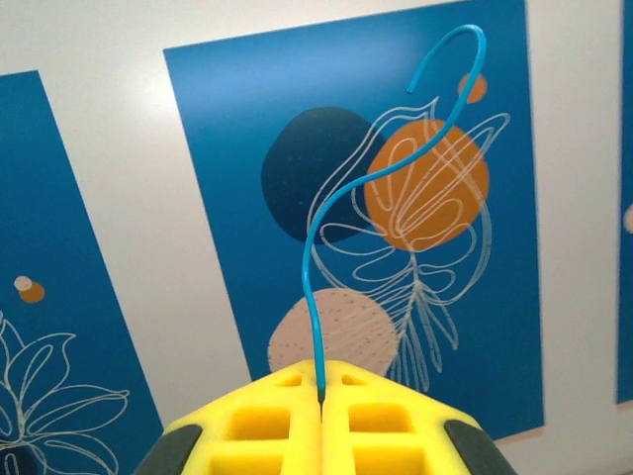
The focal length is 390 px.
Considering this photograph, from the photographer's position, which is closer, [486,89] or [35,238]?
[35,238]

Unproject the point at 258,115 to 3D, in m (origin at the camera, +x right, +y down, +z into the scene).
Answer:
(-0.064, -0.134, 0.428)

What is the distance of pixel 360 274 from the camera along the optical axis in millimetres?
492

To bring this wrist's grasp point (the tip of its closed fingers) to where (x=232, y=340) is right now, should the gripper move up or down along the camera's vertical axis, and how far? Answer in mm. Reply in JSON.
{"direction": "down", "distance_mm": 95}

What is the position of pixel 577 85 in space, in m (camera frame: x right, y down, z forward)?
(0.324, -0.188, 0.479)

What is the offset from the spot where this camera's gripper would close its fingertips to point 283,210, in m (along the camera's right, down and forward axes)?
(-0.041, -0.066, 0.363)

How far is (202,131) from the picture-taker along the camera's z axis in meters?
0.42

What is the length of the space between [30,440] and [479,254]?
23.92 inches

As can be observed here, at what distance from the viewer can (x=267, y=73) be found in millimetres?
420

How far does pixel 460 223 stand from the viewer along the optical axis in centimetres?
49.8

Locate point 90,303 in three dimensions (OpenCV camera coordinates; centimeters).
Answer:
(-26.1, 7.6, 44.4)

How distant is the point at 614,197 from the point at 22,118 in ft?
2.37

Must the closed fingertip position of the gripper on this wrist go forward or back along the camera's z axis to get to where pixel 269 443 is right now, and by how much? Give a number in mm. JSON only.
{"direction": "back", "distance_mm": 35}

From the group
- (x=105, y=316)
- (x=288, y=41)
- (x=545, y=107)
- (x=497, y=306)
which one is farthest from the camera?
(x=497, y=306)

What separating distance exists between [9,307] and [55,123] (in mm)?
212

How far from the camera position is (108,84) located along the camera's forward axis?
397mm

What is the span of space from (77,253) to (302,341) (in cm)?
28.2

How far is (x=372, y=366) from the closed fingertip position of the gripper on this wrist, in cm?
46.1

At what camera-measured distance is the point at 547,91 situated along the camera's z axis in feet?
1.56

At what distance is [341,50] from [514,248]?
33.8 cm

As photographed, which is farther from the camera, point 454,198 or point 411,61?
point 454,198

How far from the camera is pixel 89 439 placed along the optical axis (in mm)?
482

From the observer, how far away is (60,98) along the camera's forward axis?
1.288 ft

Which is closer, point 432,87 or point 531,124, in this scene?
point 432,87

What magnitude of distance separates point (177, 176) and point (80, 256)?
0.14 metres

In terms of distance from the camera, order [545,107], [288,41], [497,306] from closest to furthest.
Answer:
[288,41] < [545,107] < [497,306]

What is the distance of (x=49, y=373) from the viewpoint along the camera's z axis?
0.45 m
